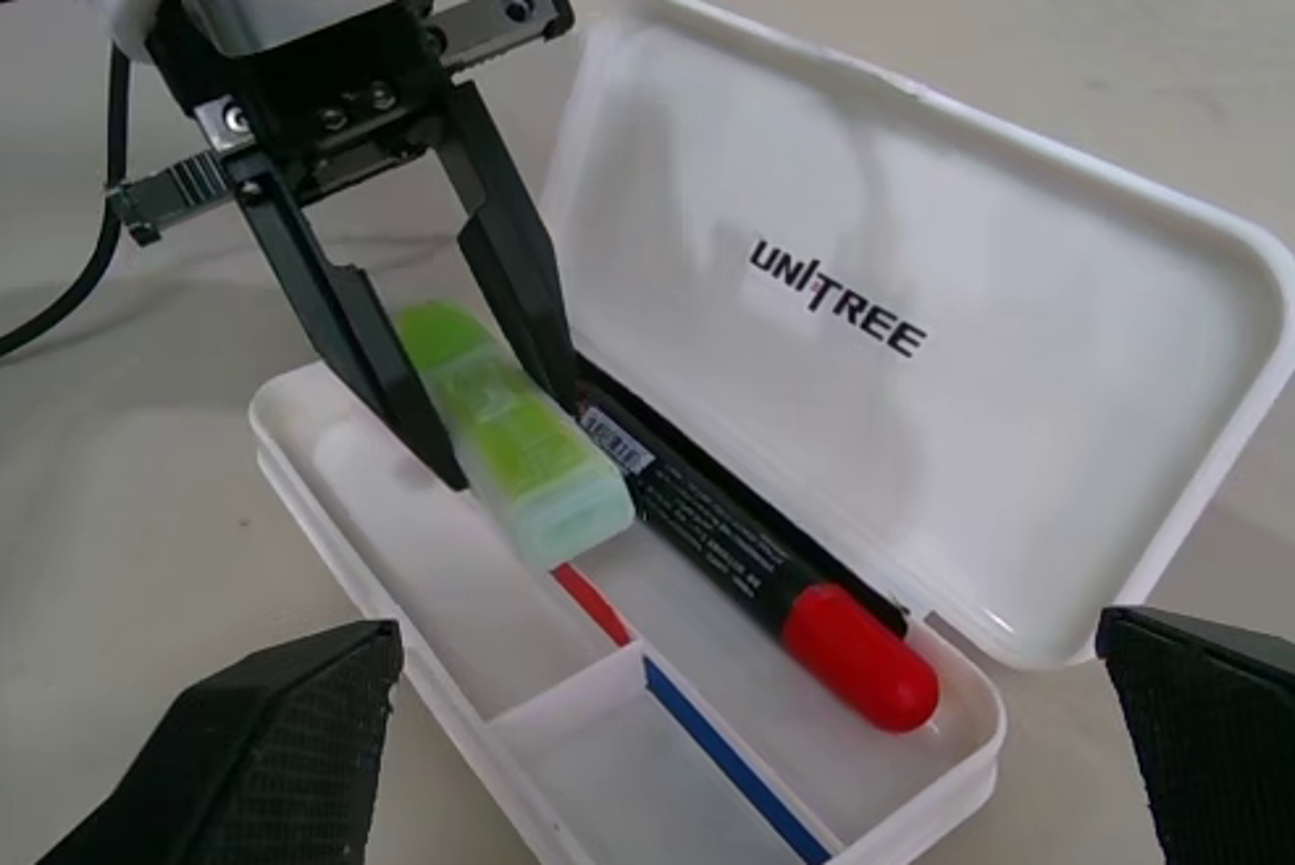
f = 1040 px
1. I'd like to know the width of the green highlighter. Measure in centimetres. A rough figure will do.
2 cm
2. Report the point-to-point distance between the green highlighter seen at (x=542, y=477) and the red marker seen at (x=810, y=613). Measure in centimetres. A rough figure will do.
6 cm
